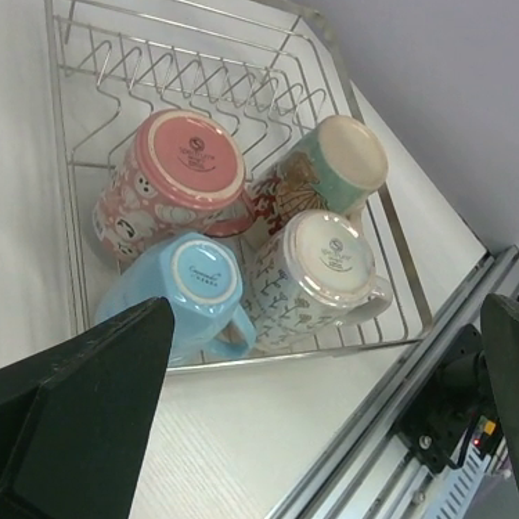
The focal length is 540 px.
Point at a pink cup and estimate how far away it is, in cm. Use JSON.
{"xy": [177, 180], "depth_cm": 37.3}
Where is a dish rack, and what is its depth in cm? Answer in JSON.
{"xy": [235, 56], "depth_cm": 68.8}
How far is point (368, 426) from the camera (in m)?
0.547
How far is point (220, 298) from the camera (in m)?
0.360
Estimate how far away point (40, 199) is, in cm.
46.3
